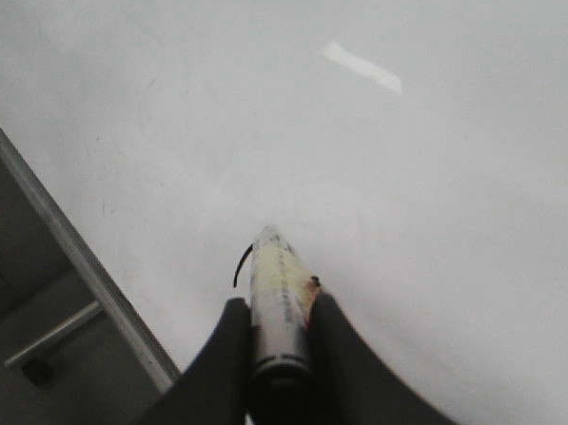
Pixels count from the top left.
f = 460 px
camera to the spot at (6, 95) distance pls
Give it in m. 0.391
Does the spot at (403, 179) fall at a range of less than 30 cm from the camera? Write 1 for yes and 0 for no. 1
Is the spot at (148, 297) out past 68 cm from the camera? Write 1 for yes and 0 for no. 0
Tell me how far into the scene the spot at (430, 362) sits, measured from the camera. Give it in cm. 17.6
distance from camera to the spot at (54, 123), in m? 0.341
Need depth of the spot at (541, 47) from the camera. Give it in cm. 14.9
